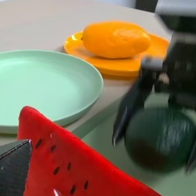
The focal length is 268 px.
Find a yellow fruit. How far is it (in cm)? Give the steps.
Location: (116, 38)
Edge pixels: (81, 40), (151, 40)
Size in the image = 151 − 81 = 70 px
True size ≈ 11.2 cm
Depth = focal length × true size ÷ size in the image = 268 × 11.2 ÷ 70 = 42.9 cm
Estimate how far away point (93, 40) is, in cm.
42.2
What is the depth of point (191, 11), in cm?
17.0
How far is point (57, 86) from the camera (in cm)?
36.1
